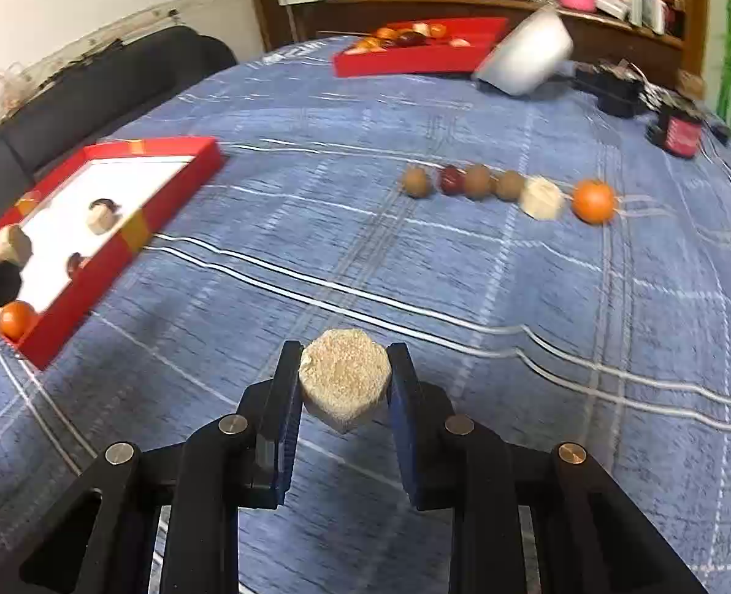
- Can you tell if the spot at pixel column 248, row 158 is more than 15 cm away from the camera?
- Yes.
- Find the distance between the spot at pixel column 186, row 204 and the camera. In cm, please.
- 29.6 cm.
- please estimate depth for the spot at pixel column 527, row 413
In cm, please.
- 14.9 cm.
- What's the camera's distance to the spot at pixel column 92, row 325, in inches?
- 8.3 in.
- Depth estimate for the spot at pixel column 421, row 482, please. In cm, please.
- 7.2 cm.
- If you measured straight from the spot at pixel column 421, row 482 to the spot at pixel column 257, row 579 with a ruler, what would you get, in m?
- 0.097 m.
